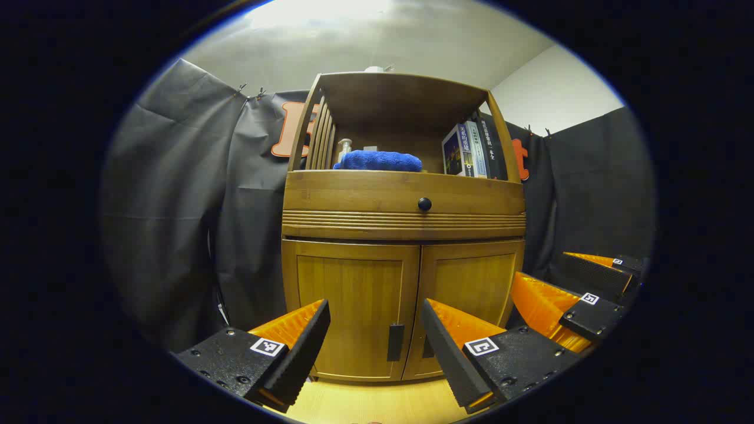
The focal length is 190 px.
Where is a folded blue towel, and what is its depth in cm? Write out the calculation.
Pixel: (380, 160)
Edge pixels: (342, 159), (421, 162)
Size in the image = √((421 - 342)² + (162 - 159)²) = 79 px
Real size ≈ 16.8 cm
Distance from the camera = focal length × real size / size in the image = 190 × 16.8 / 79 = 40.4 cm
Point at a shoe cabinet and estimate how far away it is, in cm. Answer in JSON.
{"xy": [404, 226], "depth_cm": 33.3}
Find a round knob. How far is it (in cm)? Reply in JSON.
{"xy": [425, 204], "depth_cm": 32.7}
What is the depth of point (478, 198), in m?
0.342
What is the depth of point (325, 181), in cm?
33.7
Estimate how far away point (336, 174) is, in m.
0.338
